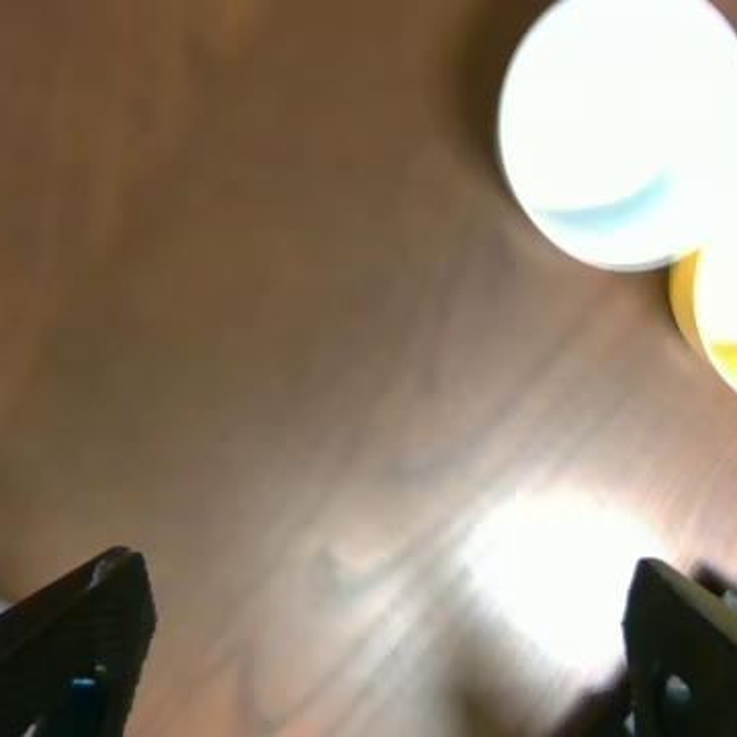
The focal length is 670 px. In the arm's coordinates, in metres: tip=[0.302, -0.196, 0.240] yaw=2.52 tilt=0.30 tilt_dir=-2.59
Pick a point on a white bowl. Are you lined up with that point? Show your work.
White bowl: at (627, 103)
Going straight down, the gripper lands at: (324, 359)
Offset right in the image ≈ 0.150 m
Offset up in the image ≈ 0.129 m
Image right, in the arm's axes = (cos(yaw), sin(yaw)) = (cos(2.52), sin(2.52)) = (-0.813, 0.582)
Image up, in the arm's axes = (-sin(yaw), cos(yaw)) = (-0.582, -0.813)
Move = offset right × image right + offset up × image up = 0.150 × (-0.813, 0.582) + 0.129 × (-0.582, -0.813) = (-0.197, -0.018) m
Target = tip + move = (0.302, -0.196) + (-0.197, -0.018) = (0.105, -0.214) m
Length of the move = √((-0.197)² + (-0.018)²) = 0.198 m
Lined up (within 0.02 m)? 0.198 ≥ 0.02, so no
